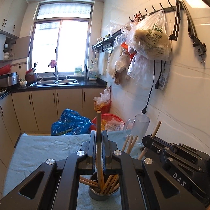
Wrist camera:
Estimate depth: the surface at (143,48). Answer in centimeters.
44.2 centimeters.
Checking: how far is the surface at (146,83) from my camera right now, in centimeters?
61.6 centimeters.
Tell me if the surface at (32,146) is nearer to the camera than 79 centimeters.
Yes.
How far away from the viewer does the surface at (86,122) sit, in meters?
0.746 meters.
